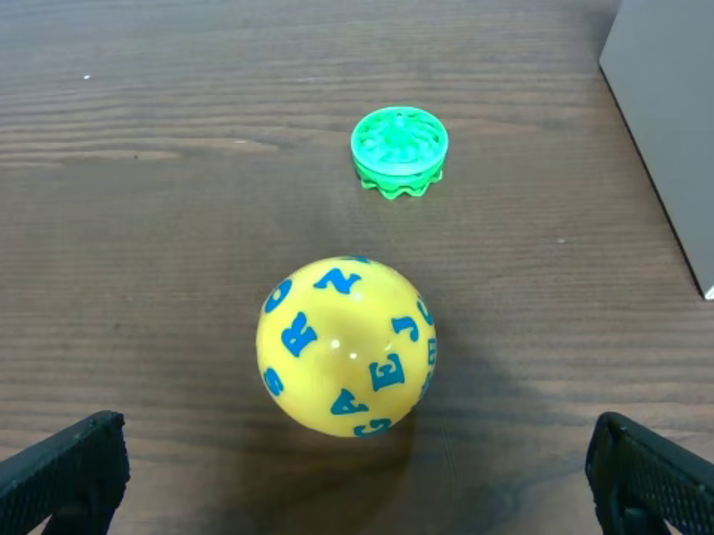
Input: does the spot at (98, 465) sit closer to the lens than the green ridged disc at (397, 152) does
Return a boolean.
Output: True
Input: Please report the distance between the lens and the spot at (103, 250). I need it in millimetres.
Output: It's about 257 millimetres away.
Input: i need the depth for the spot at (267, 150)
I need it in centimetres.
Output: Somewhere near 29.4 centimetres.
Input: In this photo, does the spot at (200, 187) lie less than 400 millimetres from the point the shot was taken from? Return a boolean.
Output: True
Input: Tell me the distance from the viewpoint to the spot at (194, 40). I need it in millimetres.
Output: That's 371 millimetres.
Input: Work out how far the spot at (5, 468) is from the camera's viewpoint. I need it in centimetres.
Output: Its depth is about 6.9 centimetres.
